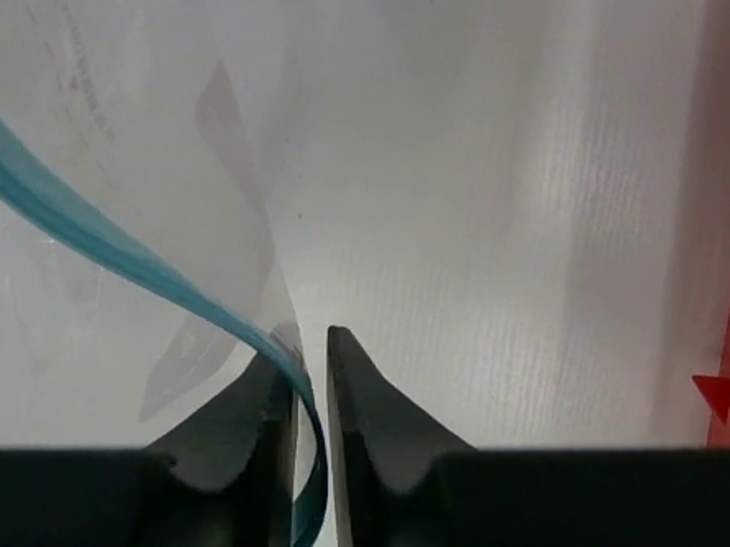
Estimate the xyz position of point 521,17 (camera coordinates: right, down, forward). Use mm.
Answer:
(55, -91, 231)

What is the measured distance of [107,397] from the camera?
0.311 m

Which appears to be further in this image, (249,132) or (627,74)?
(249,132)

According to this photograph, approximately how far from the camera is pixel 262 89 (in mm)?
256

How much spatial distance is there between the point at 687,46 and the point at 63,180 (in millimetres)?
257

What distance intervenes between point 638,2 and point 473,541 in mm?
229

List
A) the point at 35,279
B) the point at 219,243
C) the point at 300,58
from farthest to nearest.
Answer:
the point at 35,279 → the point at 219,243 → the point at 300,58

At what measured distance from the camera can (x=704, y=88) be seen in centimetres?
22.6

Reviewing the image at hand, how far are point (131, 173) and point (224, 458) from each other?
0.227m

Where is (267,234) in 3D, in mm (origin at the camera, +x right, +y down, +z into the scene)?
(-42, -17, 272)

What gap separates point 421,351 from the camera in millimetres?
273

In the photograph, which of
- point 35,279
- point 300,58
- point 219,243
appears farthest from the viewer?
point 35,279

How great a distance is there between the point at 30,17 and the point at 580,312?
0.260 metres

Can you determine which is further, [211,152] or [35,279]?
[35,279]

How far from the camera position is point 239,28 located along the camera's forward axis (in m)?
0.251

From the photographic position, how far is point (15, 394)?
0.324 m

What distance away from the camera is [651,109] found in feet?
0.758

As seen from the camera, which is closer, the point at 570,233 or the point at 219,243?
the point at 570,233

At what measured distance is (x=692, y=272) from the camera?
243 mm

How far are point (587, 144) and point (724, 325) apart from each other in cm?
8.4

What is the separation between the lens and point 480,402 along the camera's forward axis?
0.274 meters

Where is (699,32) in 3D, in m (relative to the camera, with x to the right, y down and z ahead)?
(0.112, -0.081, 0.222)

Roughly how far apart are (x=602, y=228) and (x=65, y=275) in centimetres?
23.7
